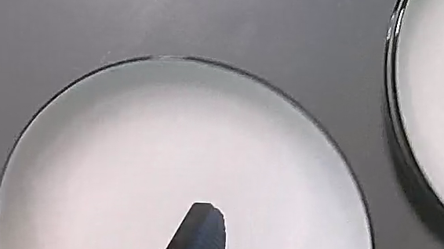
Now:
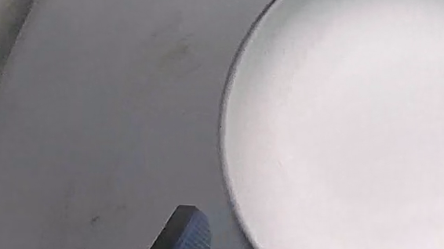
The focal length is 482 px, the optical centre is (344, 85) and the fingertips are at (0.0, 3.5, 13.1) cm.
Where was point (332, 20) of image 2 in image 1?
[86, 149]
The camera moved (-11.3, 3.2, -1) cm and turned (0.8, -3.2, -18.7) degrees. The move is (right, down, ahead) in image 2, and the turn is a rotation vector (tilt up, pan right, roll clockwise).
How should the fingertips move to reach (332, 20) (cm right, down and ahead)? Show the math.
Same point in image 1: (86, 149)
Lens distortion: too large to triangulate
Estimated depth: about 20.4 cm
Right of the camera = (x - centre x) * depth / focal length = (332 - 344) * 20.4 / 482 = -0.5 cm
Down from the camera = (y - centre y) * depth / focal length = (20 - 85) * 20.4 / 482 = -2.8 cm
Offset = (right, down, depth) - fingertips = (-0.5, -2.8, 20.4) - (0.0, 3.5, 13.1) = (-0.5, -6.3, 7.3) cm
Is that point where the fingertips would close? no
